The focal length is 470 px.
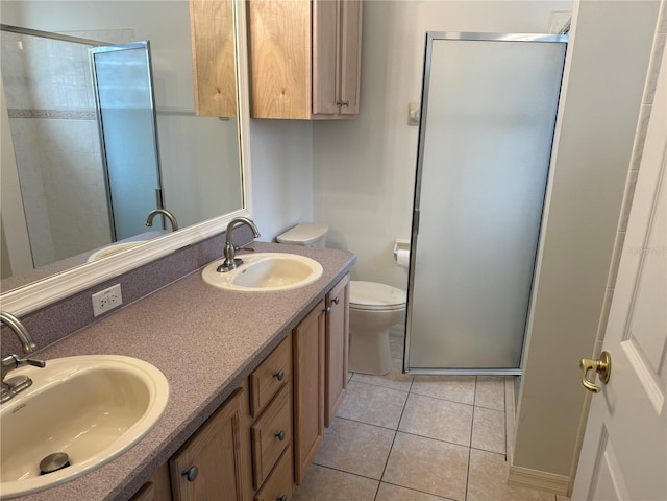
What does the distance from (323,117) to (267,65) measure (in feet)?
1.22

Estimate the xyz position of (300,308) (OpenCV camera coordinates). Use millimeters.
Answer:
(-106, 187, 1523)

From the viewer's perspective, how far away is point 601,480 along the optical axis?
39.0 inches

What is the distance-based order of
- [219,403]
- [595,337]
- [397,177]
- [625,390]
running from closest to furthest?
[625,390], [219,403], [595,337], [397,177]

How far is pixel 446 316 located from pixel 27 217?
2025 mm

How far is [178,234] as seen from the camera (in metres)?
1.78

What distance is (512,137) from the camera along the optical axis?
2.28m

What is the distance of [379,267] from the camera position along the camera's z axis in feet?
10.5

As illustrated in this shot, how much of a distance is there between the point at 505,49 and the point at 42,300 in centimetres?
211

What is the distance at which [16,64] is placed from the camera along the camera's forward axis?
119 centimetres

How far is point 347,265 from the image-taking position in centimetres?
200

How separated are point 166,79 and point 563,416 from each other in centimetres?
205

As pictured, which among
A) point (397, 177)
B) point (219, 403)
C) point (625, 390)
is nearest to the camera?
point (625, 390)

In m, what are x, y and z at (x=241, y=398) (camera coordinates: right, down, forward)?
(-0.24, 0.39, 1.24)

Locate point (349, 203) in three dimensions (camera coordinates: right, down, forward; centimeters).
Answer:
(11, -31, 311)

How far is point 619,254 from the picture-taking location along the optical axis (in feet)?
5.16

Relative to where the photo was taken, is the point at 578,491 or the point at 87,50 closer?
the point at 578,491

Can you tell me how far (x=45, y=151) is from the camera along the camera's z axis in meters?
1.29

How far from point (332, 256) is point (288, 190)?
838 millimetres

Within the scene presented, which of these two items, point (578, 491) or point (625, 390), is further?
point (578, 491)

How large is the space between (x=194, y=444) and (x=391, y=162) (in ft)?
7.43

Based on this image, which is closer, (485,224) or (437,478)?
(437,478)

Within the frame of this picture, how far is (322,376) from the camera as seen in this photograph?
1913 mm
